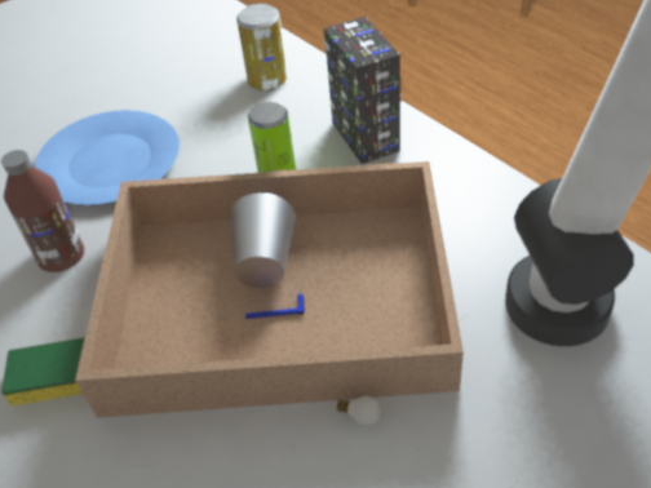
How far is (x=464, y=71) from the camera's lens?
2375 millimetres

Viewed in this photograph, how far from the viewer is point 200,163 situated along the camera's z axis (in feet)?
3.78

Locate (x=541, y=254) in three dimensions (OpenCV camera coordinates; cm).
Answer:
(22.8, 1.1, 81.6)

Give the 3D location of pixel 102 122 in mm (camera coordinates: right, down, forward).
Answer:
(-340, -187, 1216)

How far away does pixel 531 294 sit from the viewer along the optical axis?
2.944 ft

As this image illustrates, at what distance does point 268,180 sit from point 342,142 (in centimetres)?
19.1

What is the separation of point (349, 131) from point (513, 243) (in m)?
0.29

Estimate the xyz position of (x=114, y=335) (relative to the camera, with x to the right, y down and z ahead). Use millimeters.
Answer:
(-243, 105, 921)

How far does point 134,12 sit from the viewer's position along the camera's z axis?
1.45 m

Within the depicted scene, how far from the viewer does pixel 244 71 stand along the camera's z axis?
4.272 feet

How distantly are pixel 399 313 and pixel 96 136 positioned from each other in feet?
1.86

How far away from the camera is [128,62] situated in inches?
52.89

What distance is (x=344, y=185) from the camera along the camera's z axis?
102.2cm

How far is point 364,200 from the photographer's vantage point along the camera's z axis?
41.09 inches

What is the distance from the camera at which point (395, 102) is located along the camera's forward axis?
106.9 centimetres
